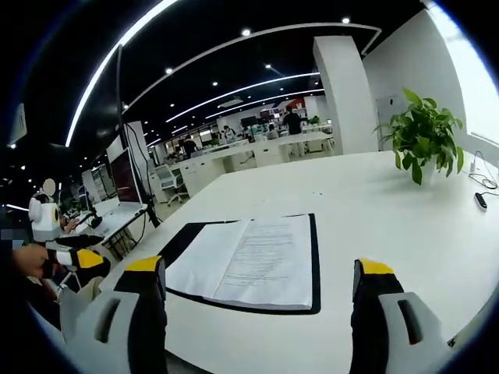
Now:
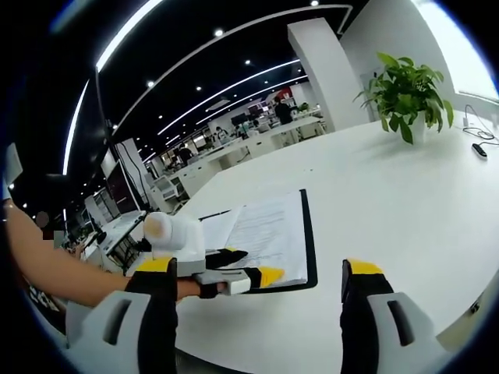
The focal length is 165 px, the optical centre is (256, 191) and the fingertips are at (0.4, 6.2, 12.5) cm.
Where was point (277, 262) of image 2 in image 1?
[283, 285]
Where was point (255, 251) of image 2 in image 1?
[261, 270]
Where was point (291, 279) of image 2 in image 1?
[296, 303]
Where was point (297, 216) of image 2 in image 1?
[305, 241]
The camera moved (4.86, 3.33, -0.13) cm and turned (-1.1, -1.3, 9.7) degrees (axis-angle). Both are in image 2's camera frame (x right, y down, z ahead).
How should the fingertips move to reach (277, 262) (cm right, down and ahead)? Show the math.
Match in image 1: (283, 285)
Lens distortion: too large to triangulate
Estimated depth ≈ 26.1 cm
Right of the camera ≈ 3.5 cm
Down from the camera ≈ 12.2 cm
From the fingertips = (right, down, depth) − fingertips = (3.5, 12.2, 26.1) − (0.4, 6.2, 12.5) = (3.1, 6.0, 13.6) cm
If I closed now, would that point be between the fingertips? no
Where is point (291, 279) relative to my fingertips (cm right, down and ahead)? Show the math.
Match in image 1: (296, 303)
Lens distortion: too large to triangulate
Estimated depth ≈ 21.9 cm
Right of the camera ≈ 5.4 cm
Down from the camera ≈ 13.3 cm
From the fingertips = (right, down, depth) − fingertips = (5.4, 13.3, 21.9) − (0.4, 6.2, 12.5) = (5.0, 7.1, 9.4) cm
If I closed now, would that point be between the fingertips? no
